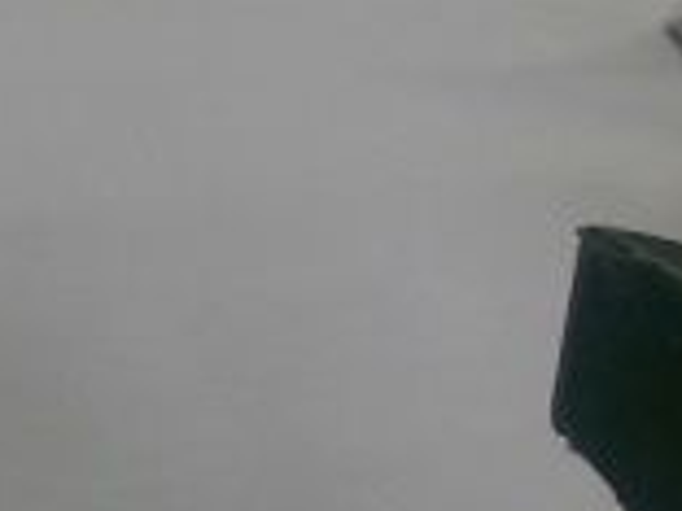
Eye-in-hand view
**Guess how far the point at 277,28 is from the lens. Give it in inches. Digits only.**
9.4

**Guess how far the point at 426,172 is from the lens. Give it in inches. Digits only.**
8.8

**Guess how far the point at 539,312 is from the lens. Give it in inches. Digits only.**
8.1

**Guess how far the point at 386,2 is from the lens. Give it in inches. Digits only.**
10.3

